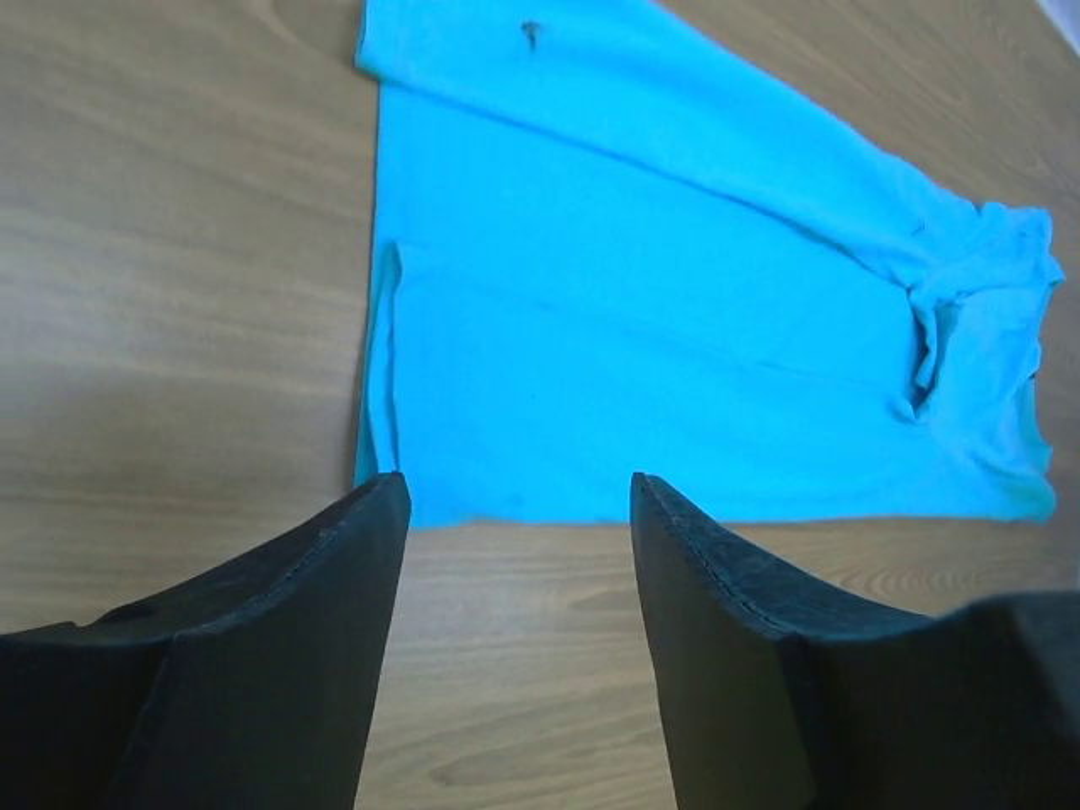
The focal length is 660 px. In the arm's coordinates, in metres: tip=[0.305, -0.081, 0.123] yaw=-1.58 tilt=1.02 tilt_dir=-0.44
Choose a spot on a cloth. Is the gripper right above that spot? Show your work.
Cloth: pixel (650, 265)
Spot straight below the gripper: (356, 459)
Offset right in the picture ≈ 0.146 m
Offset up in the picture ≈ 0.088 m
Picture right, in the arm's axes = (cos(yaw), sin(yaw)) = (cos(-1.58), sin(-1.58)) = (-0.009, -1.000)
Picture up, in the arm's axes = (-sin(yaw), cos(yaw)) = (1.000, -0.009)
Move = offset right × picture right + offset up × picture up = 0.146 × (-0.009, -1.000) + 0.088 × (1.000, -0.009) = (0.087, -0.147) m
New position = tip + move = (0.305, -0.081) + (0.087, -0.147) = (0.392, -0.228) m
Distance to move = √(0.087² + (-0.147)²) = 0.171 m
Lined up (within 0.02 m)? 0.171 ≥ 0.02, so no
